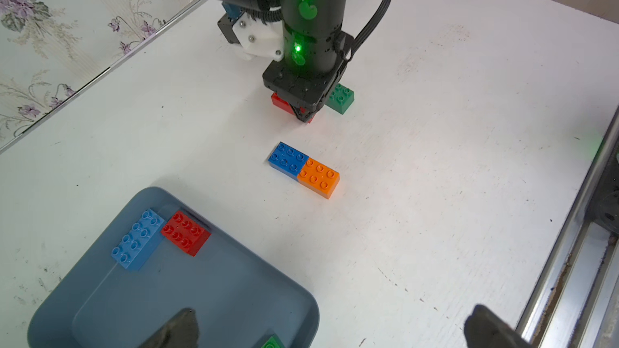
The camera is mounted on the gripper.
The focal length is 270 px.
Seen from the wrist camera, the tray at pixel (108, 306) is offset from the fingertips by 10.6 inches to the left.
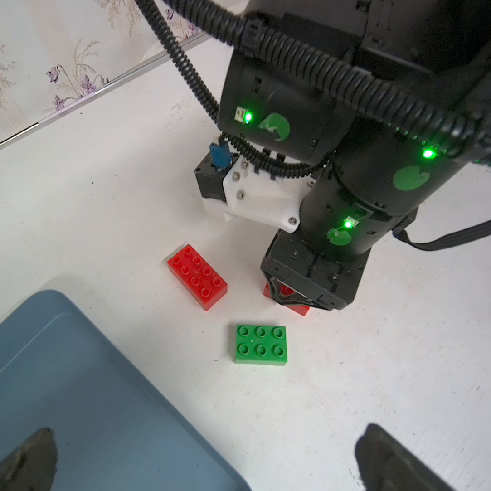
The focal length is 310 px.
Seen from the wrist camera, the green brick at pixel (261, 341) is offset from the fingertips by 1.9 inches to the right.
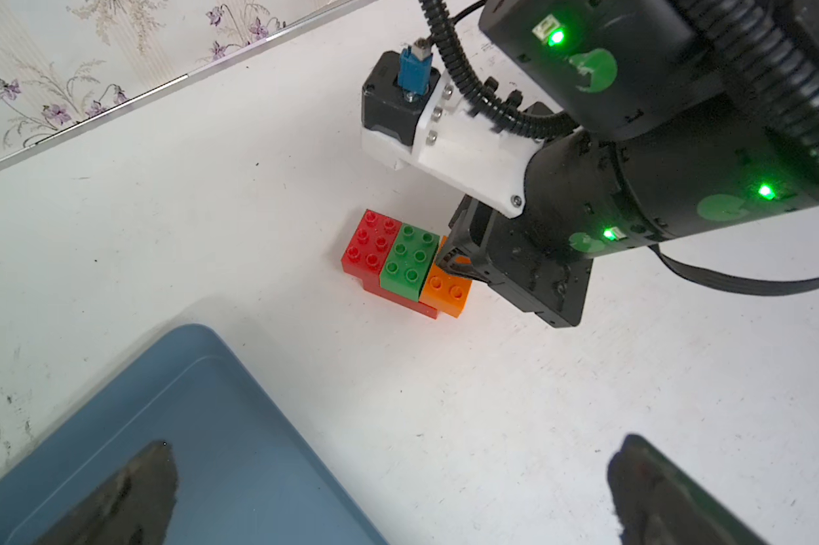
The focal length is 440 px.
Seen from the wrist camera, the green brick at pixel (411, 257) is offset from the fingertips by 0.4 inches to the right.
